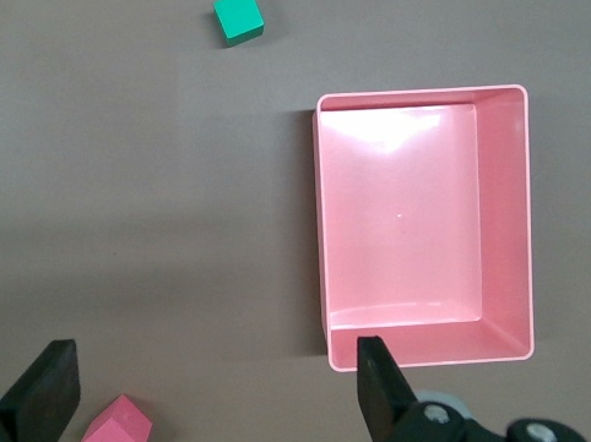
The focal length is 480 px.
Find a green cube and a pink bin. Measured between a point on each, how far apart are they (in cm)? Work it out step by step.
Green cube: pixel (237, 10), depth ~ 58.2 cm
Pink bin: pixel (422, 170), depth ~ 64.1 cm
Gap across the image ~ 31.8 cm
Depth gap = 64.1 - 58.2 = 5.9 cm
Straight-line distance = sqrt(gap across the image**2 + depth gap**2) = sqrt(31.8**2 + 5.9**2) = 32.3 cm
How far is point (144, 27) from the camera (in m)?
0.63
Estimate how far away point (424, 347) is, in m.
0.60
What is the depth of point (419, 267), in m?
0.65
